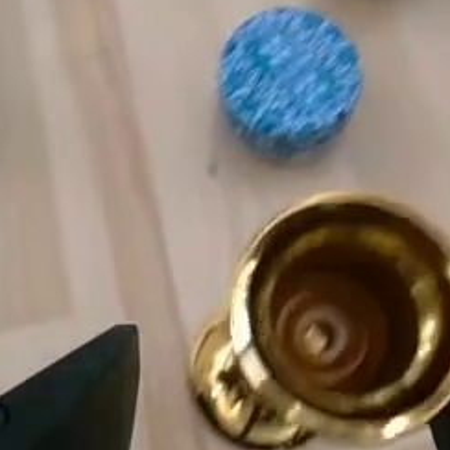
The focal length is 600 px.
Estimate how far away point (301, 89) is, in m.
0.254
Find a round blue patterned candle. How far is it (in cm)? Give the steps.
Position in the image: (292, 76)
Edges: (291, 8), (291, 159)
Apparent size = 159 − 8 = 151 px
Actual size ≈ 6.6 cm
Distance from the camera = focal length × actual size / apparent size = 600 × 6.6 / 151 = 26.2 cm
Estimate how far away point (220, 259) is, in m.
0.278
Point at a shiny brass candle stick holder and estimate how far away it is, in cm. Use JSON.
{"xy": [336, 349], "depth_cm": 9.5}
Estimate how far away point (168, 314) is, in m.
0.273
